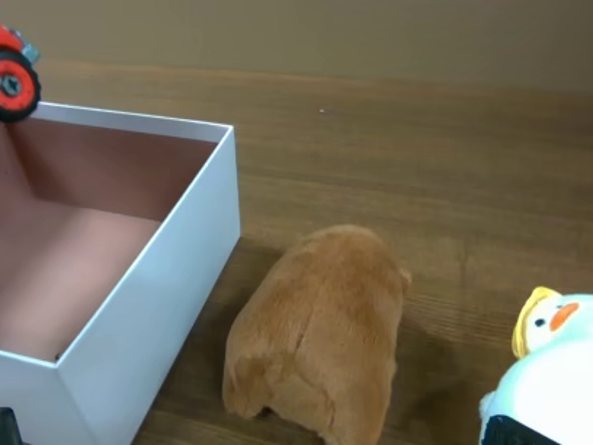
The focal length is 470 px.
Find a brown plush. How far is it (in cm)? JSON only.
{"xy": [310, 361], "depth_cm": 19.6}
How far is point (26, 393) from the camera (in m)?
0.192
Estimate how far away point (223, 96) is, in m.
0.546
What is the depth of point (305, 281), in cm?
20.2
